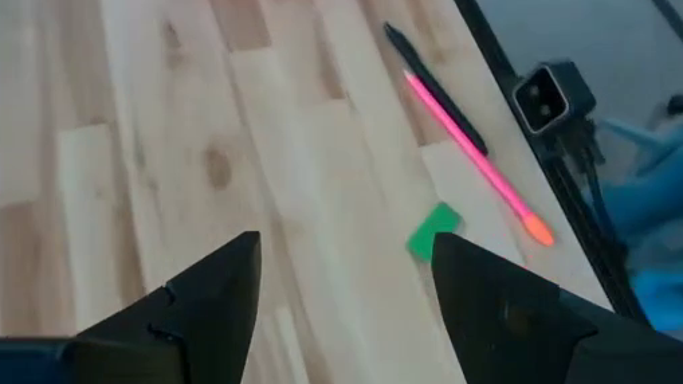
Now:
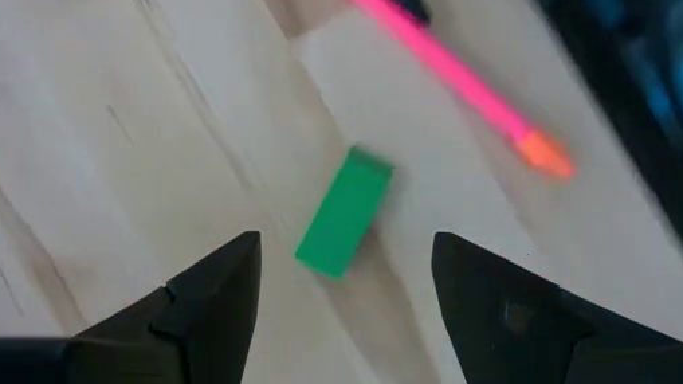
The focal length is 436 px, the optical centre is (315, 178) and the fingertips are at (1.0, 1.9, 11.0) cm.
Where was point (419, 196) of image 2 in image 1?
[471, 235]
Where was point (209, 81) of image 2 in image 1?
[377, 154]
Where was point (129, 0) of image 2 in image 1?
[347, 109]
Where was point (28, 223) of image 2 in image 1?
[273, 194]
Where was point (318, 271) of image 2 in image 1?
[415, 257]
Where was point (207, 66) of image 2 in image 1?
[377, 147]
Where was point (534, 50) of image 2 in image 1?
[536, 181]
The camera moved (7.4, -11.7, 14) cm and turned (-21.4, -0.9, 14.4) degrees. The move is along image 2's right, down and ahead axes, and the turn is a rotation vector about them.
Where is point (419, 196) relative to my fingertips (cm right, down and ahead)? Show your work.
In image 1: (471, 235)
Lens distortion: small
Corrected for the turn = (471, 235) rotated by (21.4, 0.9, -14.4) degrees = (474, 27)
Shift in y = 27 − 196 = -169 px
Pixels from centre = 27 − 178 = -151 px
Depth = (focal length × move down − pixels from centre × move ahead) / shift = (436 × (-11.7) − (-151) × 14) / (-169) = (-5101.2 − (-2114)) / (-169) = -2987.2 / (-169) = 17.7 cm
Right of the camera = (x − centre x) × depth / focal length = (419 − 315) × 17.7 / 436 = 4.2 cm
Down from the camera = (y − centre y) × depth / focal length = (196 − 178) × 17.7 / 436 = 0.7 cm
From the fingertips = (right, down, depth) − fingertips = (4.2, 0.7, 17.7) − (1.0, 1.9, 11.0) = (3.2, -1.2, 6.7) cm
Between the fingers? no
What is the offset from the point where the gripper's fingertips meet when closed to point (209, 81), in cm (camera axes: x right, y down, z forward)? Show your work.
In image 1: (377, 154)
Lens distortion: small
Corrected for the turn = (377, 154) rotated by (21.4, 0.9, -14.4) degrees = (360, -38)
Shift in x = 360 − 209 = 151 px
Pixels from centre = 360 − 315 = 45 px
Depth = (focal length × move right − pixels from centre × move ahead) / shift = (436 × 7.4 − 45 × 14) / 151 = (3226.4 − 630) / 151 = 2596.4 / 151 = 17.2 cm
Right of the camera = (x − centre x) × depth / focal length = (209 − 315) × 17.2 / 436 = -4.2 cm
Down from the camera = (y − centre y) × depth / focal length = (81 − 178) × 17.2 / 436 = -3.8 cm
From the fingertips = (right, down, depth) − fingertips = (-4.2, -3.8, 17.2) − (1.0, 1.9, 11.0) = (-5.2, -5.7, 6.2) cm
Between the fingers? no
